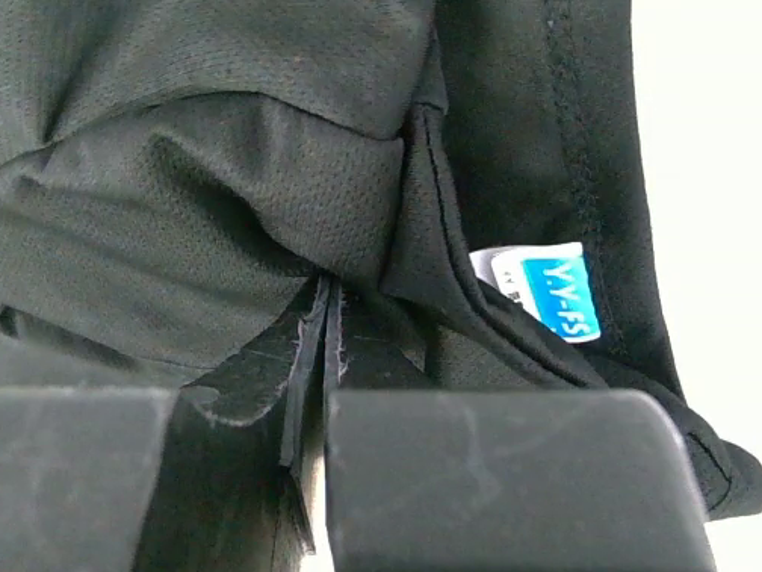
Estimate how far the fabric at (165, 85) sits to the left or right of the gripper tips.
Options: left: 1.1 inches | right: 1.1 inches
left: 1.1 inches

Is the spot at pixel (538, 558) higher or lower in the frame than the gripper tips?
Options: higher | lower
lower

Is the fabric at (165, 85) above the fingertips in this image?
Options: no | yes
yes

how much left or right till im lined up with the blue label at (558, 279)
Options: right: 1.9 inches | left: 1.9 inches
right: 1.9 inches

